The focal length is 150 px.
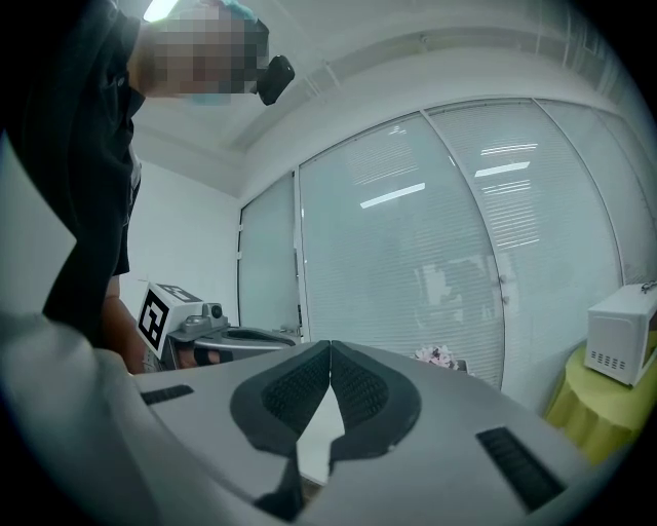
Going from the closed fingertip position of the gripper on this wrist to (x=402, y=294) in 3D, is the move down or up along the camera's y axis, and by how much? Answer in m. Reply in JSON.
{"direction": "down", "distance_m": 0.101}

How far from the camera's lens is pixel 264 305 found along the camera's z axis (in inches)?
48.69

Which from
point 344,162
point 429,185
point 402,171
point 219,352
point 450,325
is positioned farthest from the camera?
point 344,162

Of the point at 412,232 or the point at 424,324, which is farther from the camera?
the point at 412,232

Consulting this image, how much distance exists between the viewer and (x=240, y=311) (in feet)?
4.82

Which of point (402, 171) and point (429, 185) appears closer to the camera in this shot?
point (429, 185)

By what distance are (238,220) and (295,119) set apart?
1.42 m

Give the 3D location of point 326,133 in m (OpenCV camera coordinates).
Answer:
(-0.028, -1.148, 1.137)

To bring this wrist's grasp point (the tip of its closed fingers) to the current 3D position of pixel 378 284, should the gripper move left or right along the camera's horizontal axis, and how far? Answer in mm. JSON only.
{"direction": "right", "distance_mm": 262}

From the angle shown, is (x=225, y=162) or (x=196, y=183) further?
(x=225, y=162)

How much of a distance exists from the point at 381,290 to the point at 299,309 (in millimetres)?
561

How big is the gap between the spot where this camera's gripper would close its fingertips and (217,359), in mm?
117

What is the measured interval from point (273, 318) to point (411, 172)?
54.54 inches

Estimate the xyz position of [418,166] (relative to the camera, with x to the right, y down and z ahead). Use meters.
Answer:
(0.506, -0.554, 0.740)

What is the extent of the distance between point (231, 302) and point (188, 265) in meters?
0.58

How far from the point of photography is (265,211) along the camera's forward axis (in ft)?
4.64

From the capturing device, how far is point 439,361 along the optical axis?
1.502ft

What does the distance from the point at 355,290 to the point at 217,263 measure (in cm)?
145.6

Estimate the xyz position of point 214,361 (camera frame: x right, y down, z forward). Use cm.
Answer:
(-11.8, 10.0, 12.1)

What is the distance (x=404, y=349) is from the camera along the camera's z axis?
0.68m

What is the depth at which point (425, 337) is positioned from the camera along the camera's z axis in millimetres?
638

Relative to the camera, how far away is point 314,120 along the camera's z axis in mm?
1260

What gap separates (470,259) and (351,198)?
743 mm

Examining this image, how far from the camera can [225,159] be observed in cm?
171.5

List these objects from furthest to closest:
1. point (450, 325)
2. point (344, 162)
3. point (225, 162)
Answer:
point (225, 162), point (344, 162), point (450, 325)

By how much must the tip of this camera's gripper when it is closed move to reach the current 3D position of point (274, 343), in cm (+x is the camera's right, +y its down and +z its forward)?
(-5.1, 3.1, 4.0)

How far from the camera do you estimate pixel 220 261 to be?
146.1cm
